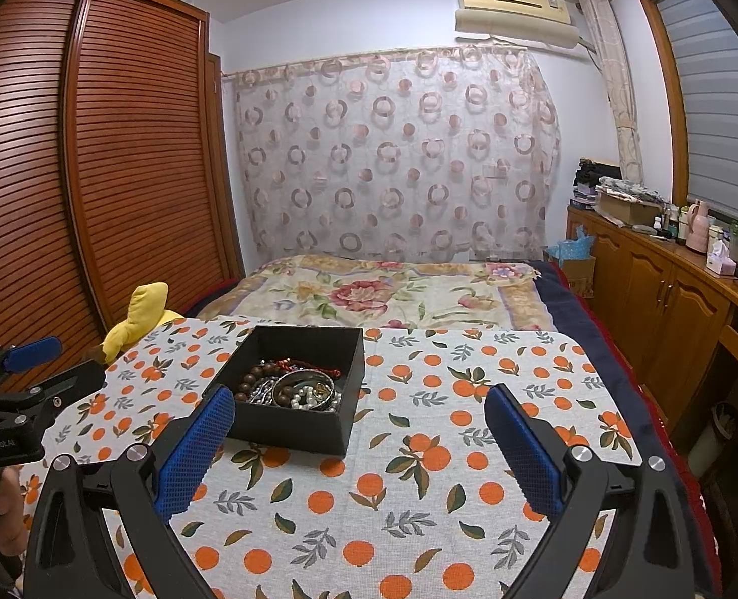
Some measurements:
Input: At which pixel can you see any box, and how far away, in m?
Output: 291,428, 0.2 meters
